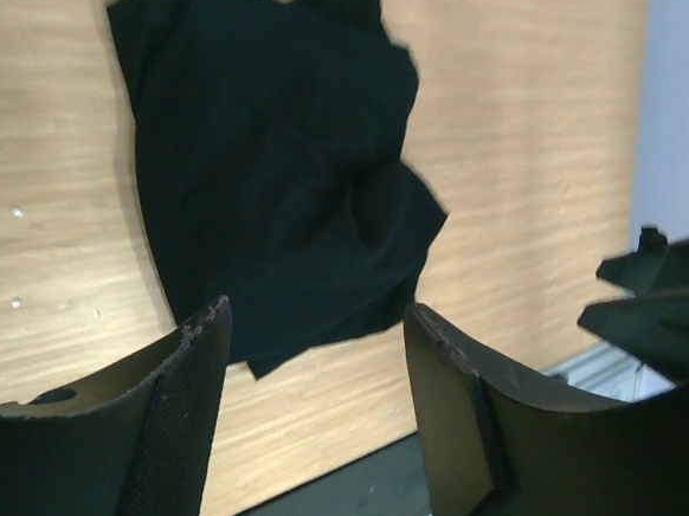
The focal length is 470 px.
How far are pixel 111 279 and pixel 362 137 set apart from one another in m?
0.20

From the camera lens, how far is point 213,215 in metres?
0.28

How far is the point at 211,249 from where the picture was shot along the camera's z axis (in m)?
0.28

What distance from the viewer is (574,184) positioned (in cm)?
56.1

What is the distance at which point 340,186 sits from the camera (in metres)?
0.31

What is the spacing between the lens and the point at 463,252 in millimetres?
476

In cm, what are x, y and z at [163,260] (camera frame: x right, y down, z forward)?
(-11.7, 0.2, 29.7)

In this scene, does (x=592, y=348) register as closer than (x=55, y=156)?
No

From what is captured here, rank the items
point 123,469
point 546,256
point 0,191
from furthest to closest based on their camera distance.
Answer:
point 546,256 → point 0,191 → point 123,469

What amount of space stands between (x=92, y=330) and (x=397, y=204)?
0.733ft

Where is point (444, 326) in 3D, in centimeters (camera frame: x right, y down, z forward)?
(2.5, 1.7, 11.9)

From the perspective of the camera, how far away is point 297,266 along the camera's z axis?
0.937 ft

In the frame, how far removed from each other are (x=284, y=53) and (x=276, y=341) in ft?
0.64

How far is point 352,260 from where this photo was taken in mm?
296

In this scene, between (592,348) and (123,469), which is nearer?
(123,469)

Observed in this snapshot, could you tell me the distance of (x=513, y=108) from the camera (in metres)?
0.48

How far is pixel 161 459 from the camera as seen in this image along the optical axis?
3.13 inches

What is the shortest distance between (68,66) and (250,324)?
0.19m

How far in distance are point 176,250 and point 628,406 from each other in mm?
278

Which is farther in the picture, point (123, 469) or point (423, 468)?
point (423, 468)

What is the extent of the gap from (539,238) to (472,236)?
11.2 cm

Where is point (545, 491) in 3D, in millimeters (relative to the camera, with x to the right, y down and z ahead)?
(27, 31, 62)

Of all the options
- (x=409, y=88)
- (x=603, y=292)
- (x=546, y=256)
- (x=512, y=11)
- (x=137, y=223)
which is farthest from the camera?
(x=603, y=292)
